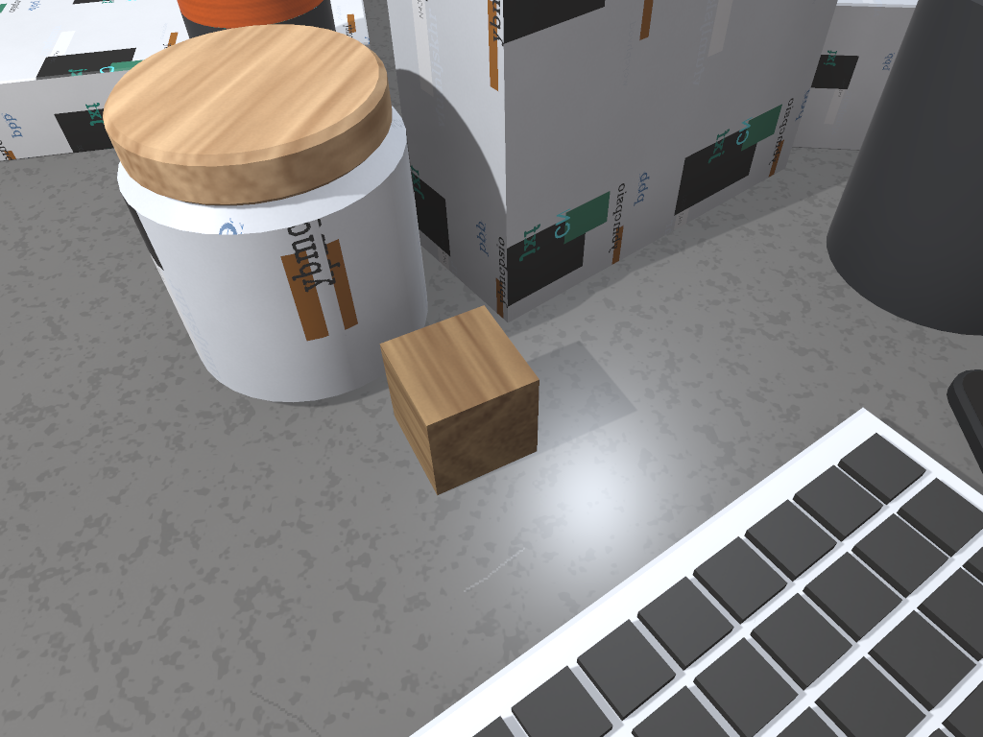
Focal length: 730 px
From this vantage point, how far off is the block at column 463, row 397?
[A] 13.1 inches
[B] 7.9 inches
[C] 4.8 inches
[B]
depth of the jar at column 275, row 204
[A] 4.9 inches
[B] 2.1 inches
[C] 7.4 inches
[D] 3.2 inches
[C]
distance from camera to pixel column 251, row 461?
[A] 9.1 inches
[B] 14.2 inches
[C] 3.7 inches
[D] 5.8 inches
[A]
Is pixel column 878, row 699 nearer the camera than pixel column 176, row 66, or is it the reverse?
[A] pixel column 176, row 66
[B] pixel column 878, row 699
[B]
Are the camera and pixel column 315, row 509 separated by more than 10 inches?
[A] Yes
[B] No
[B]
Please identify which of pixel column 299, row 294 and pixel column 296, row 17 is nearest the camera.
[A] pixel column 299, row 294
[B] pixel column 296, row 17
[A]
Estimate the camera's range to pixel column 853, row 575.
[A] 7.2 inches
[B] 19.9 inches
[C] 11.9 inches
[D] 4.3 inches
[A]
